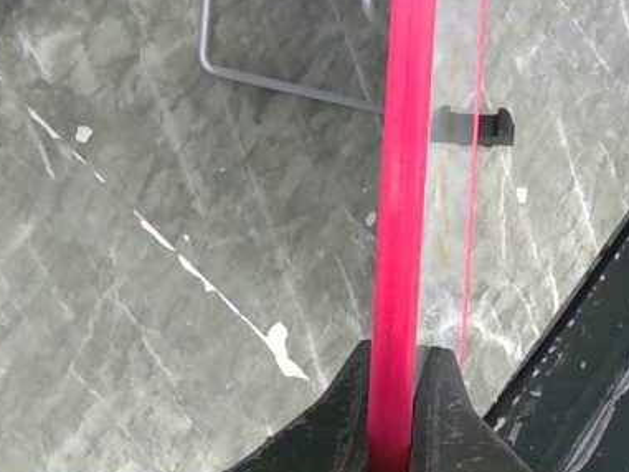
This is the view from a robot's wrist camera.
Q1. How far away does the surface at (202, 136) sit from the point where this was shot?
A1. 35 centimeters.

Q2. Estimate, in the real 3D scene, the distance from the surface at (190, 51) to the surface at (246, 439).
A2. 18 centimeters.

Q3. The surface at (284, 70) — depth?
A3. 36 centimeters.

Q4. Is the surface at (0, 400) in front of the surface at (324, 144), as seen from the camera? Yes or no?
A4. Yes.

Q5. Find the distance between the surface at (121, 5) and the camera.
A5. 33 centimeters.

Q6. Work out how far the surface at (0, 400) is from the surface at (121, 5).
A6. 17 centimeters.

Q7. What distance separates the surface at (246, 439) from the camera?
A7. 35 centimeters.

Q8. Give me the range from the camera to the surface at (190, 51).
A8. 35 centimeters.

